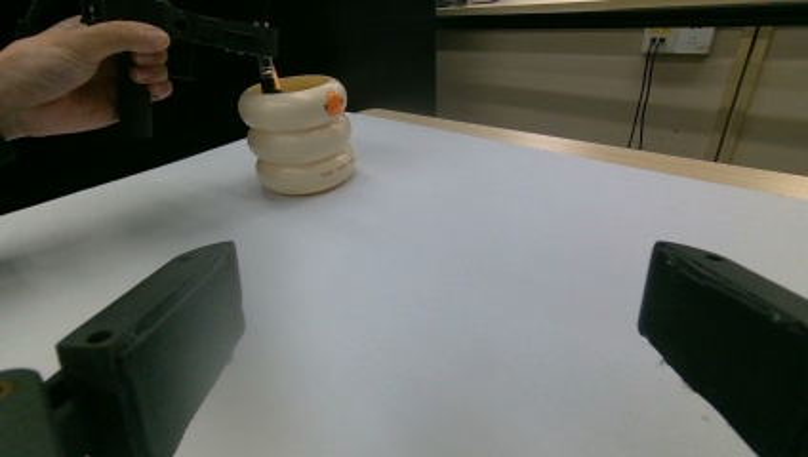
Prompt: Grasp planning: width of the cream ribbed holder in m? Round it. Answer in JSON.
Response: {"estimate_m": 0.10}

Prompt: What's the range from the camera to the cream ribbed holder in m? Round it. Answer in JSON.
Response: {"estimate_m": 0.37}

